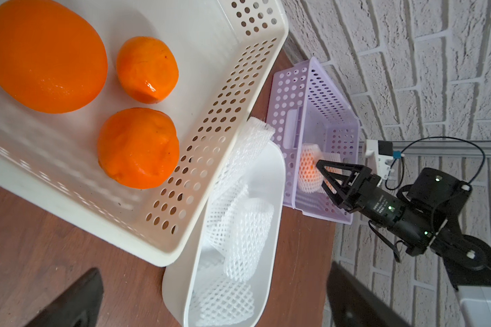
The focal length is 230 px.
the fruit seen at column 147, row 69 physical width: 58 mm
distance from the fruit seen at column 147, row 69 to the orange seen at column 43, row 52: 82 mm
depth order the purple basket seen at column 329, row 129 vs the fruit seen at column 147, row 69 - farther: the purple basket
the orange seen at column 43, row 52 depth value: 153 mm
